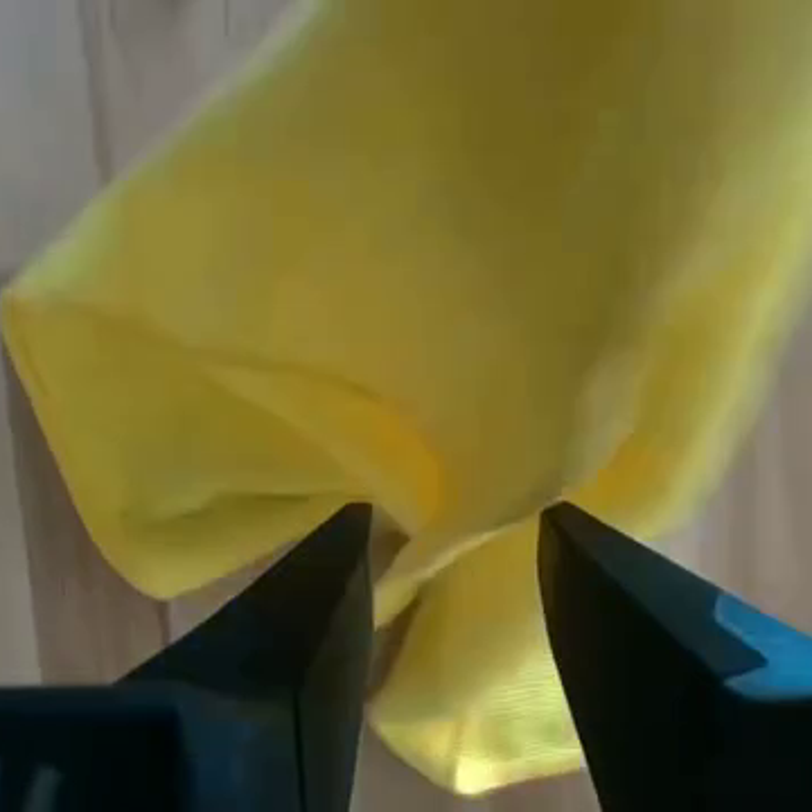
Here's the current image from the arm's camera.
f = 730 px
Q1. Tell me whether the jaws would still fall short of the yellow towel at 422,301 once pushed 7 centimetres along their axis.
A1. yes

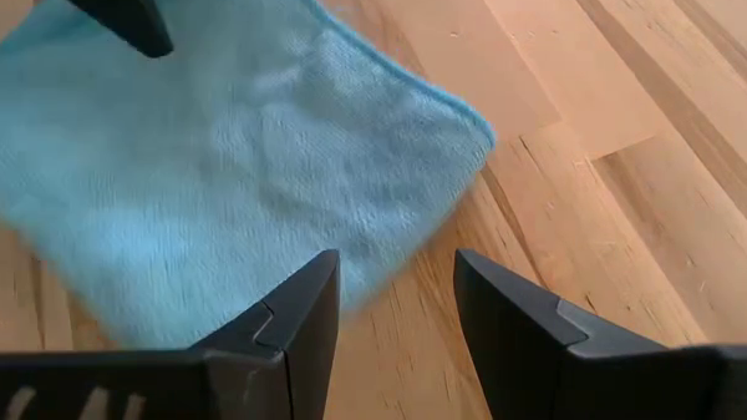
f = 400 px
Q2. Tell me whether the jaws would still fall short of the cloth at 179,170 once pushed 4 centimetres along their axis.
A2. yes

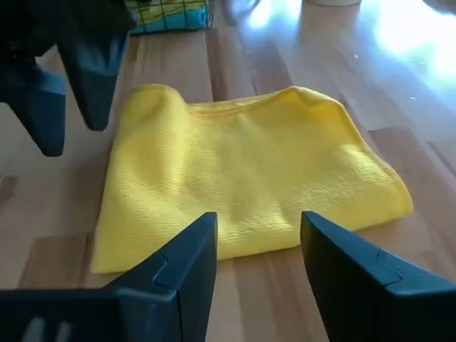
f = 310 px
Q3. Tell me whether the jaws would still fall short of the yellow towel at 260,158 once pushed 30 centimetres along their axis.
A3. no

